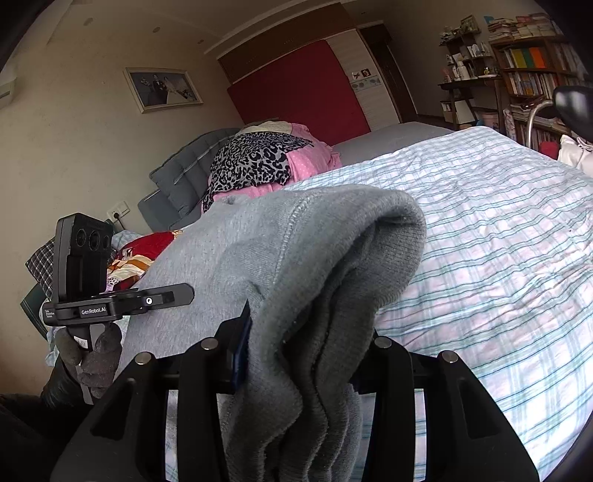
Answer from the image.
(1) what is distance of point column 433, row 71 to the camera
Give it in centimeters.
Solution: ~243.6 cm
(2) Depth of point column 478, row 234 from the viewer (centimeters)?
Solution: ~23.6 cm
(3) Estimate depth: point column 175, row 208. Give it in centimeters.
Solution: ~151.2 cm
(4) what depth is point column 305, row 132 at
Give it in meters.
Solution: ~2.154 m
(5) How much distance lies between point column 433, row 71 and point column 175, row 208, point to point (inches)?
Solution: ~166.6 in
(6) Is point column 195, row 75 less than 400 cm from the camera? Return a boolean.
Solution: true
